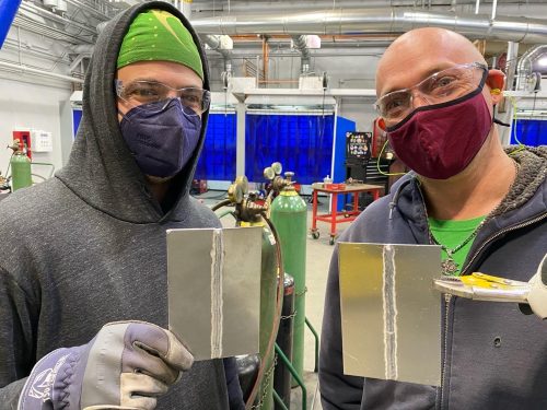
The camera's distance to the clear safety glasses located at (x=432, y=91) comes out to 0.75m.
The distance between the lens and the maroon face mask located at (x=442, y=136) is 0.74m.
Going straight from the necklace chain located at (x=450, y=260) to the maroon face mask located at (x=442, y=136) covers 0.19m.
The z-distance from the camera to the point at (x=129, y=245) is 0.72m.
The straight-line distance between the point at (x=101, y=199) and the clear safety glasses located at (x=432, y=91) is 0.52m.
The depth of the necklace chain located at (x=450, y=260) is 0.74m.
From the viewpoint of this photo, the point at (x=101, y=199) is 0.72m away.
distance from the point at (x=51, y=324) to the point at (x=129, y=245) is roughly 0.14m
